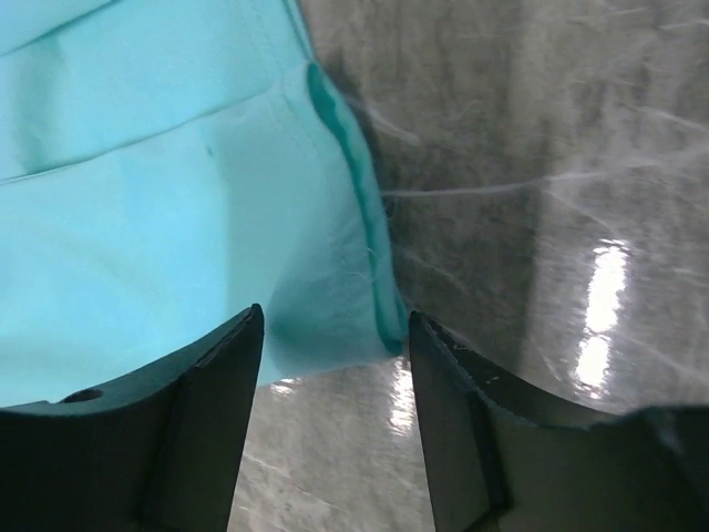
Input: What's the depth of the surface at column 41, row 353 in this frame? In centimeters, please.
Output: 22.7cm
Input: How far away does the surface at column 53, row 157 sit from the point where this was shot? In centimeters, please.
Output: 19.7cm
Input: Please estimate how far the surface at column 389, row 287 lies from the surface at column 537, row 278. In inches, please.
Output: 1.9in
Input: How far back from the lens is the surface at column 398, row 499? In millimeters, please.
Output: 171mm
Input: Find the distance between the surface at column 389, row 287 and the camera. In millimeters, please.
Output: 141mm
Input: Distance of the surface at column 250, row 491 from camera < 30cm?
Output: yes
